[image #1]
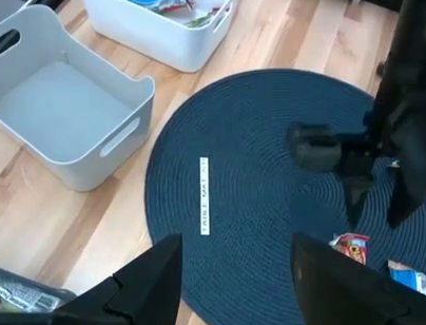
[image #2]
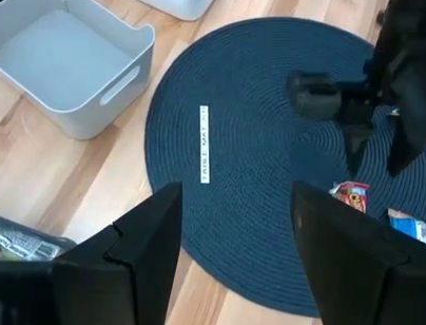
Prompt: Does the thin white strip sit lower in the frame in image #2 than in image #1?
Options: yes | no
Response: no

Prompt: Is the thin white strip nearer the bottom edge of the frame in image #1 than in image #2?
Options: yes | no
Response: yes

